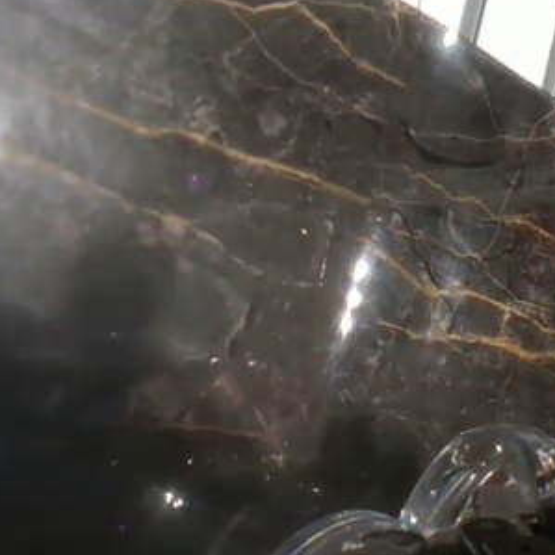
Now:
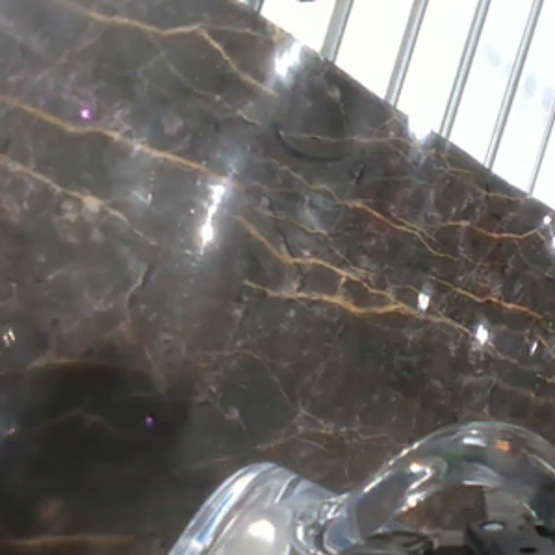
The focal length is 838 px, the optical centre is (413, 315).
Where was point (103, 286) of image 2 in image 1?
[194, 329]
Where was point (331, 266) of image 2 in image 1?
[489, 299]
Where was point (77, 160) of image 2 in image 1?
[151, 170]
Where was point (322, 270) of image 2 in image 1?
[477, 304]
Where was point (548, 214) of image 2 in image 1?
out of view
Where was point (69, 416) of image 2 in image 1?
[160, 499]
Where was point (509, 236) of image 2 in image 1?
out of view
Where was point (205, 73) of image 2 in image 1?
[309, 59]
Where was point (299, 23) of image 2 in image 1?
out of view
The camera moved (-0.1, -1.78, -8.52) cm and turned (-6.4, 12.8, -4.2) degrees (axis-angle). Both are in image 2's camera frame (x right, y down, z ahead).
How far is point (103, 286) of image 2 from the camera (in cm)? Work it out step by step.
Same point in image 1: (194, 329)
Lens distortion: small
With the camera's turn undone = (194, 329) rotated by (6.4, -12.8, 4.2) degrees = (-21, 207)
Shift in x = -21 - 103 = -124 px
Pixels from centre = -21 - 413 = -434 px
Depth = (focal length · move right - pixels from centre · move ahead) / shift = (838 · (-0.1) - (-434) · (-8.52)) / (-124) = (-83.8 - 3697.68) / (-124) = -3781.48 / (-124) = 30.5 cm
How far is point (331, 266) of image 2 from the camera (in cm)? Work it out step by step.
Same point in image 1: (489, 299)
Lens distortion: small
With the camera's turn undone = (489, 299) rotated by (6.4, -12.8, 4.2) degrees = (305, 203)
Shift in y = 203 - 266 = -63 px
Pixels from centre = 203 - 315 = -112 px
Depth = (focal length · move down - pixels from centre · move ahead) / shift = (838 · (-1.78) - (-112) · (-8.52)) / (-63) = (-1491.64 - 954.24) / (-63) = -2445.88 / (-63) = 38.8 cm
